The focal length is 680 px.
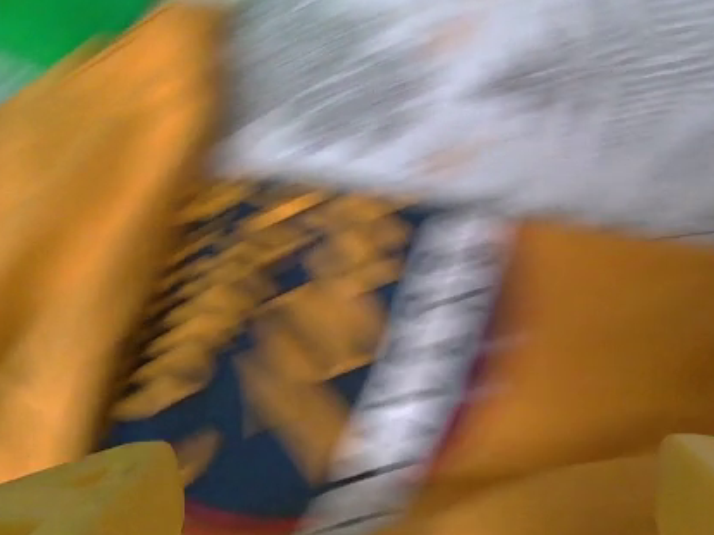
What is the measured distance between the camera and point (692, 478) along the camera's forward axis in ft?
0.27

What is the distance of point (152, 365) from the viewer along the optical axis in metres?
0.22

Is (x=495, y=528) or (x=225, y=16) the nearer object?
(x=495, y=528)

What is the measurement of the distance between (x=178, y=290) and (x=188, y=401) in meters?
0.04

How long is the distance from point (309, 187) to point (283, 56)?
2.96 inches

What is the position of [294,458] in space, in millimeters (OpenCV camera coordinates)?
(-18, 54, 198)

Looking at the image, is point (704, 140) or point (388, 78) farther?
point (388, 78)

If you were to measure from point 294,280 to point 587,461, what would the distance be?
0.11 metres

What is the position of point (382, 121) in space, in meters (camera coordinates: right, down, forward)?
(0.010, -0.057, 0.258)

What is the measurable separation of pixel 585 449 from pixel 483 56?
5.80 inches

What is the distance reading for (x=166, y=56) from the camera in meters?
0.28

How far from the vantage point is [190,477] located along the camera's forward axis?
0.20 m

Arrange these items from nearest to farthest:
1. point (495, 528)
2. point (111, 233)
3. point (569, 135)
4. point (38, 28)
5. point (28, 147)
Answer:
point (495, 528), point (569, 135), point (111, 233), point (28, 147), point (38, 28)

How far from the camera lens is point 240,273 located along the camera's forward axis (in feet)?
0.77

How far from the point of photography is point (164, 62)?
28.2 cm

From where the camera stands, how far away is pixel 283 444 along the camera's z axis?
20.1 cm

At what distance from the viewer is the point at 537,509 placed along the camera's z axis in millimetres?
166

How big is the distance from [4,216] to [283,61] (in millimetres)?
128

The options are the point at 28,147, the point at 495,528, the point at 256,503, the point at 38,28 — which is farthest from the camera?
the point at 38,28

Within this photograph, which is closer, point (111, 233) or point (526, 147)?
point (526, 147)

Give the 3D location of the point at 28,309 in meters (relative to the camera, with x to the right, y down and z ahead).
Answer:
(-0.116, 0.015, 0.249)

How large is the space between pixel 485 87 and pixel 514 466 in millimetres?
134

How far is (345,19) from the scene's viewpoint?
0.29m
